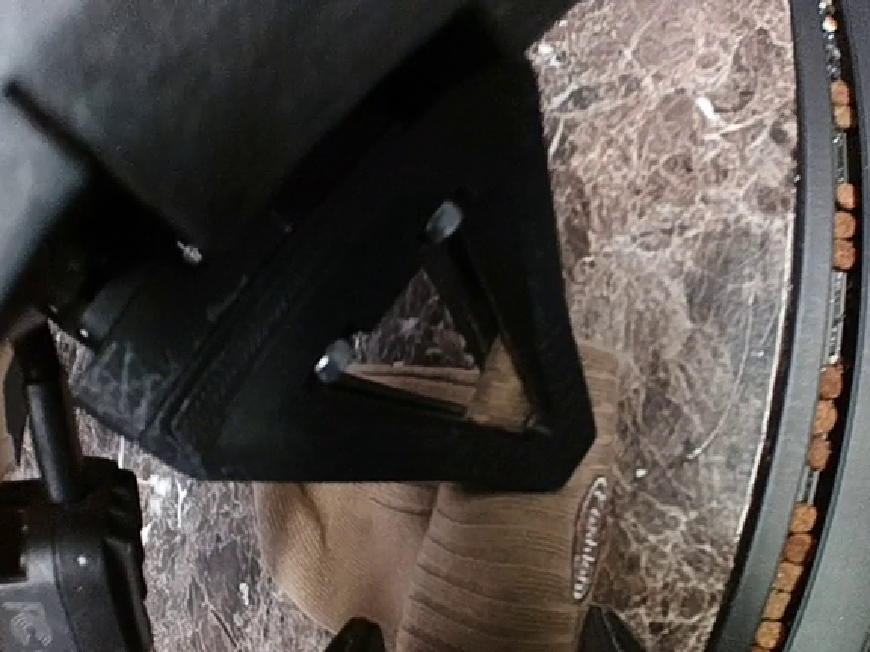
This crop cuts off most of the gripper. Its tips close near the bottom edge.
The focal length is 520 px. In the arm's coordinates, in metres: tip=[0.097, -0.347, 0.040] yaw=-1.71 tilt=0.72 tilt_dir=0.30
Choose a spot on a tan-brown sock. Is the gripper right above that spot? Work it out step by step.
Tan-brown sock: pixel (505, 565)
Going straight down, the gripper lands at: (484, 632)
Offset right in the image ≈ 0.003 m
Offset up in the image ≈ 0.014 m
Image right, in the arm's axes = (cos(yaw), sin(yaw)) = (cos(-1.71), sin(-1.71)) = (-0.139, -0.990)
Image up, in the arm's axes = (-sin(yaw), cos(yaw)) = (0.990, -0.139)
Move = offset right × image right + offset up × image up = 0.003 × (-0.139, -0.990) + 0.014 × (0.990, -0.139) = (0.013, -0.005) m
New position = tip + move = (0.097, -0.347) + (0.013, -0.005) = (0.110, -0.352) m
Length of the move = √(0.013² + (-0.005)²) = 0.014 m
Lined up (within 0.02 m)? 0.014 < 0.02, so yes
